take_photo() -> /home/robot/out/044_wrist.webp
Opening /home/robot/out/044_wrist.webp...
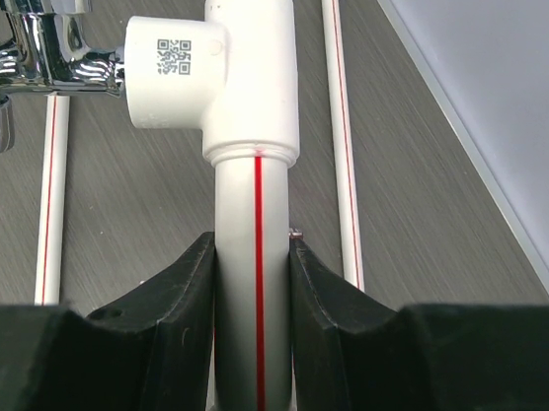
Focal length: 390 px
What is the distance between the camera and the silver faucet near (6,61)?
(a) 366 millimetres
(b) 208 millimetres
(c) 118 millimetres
c

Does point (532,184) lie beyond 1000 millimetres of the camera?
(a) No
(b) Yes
a

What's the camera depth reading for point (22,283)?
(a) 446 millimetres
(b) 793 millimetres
a

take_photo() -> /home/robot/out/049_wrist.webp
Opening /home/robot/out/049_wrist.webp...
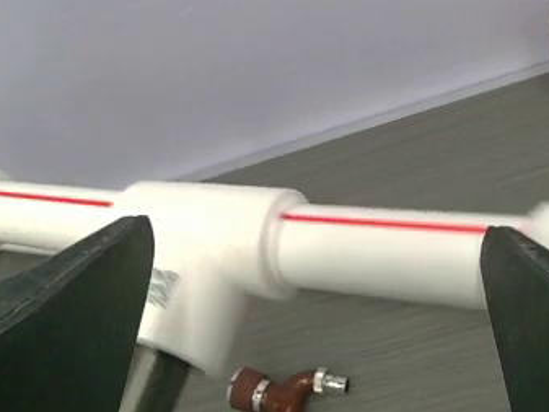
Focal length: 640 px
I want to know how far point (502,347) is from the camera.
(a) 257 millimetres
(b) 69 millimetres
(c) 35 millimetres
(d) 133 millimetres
d

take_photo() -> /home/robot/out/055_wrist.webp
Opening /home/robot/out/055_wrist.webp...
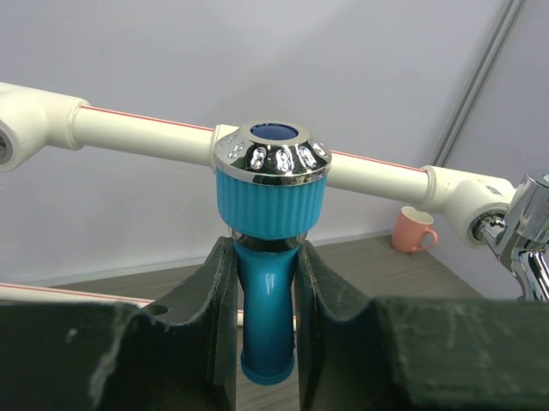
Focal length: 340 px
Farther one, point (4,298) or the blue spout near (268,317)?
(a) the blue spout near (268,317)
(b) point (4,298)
b

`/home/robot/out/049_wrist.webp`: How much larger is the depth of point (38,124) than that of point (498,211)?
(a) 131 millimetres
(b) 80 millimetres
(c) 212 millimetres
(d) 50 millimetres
c

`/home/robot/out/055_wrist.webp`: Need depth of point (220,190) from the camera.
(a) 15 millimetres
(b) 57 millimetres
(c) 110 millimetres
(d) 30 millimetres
c

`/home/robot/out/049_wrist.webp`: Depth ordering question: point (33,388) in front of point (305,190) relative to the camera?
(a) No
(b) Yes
b

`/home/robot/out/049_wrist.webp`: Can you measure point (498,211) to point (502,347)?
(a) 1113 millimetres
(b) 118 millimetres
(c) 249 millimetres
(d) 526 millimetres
d

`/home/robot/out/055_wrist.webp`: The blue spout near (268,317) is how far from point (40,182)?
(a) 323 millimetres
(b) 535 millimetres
b

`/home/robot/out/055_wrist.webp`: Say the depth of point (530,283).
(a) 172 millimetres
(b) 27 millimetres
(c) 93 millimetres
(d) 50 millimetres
a

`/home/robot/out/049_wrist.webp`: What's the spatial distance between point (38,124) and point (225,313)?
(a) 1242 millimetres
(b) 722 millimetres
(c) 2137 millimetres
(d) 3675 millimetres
b

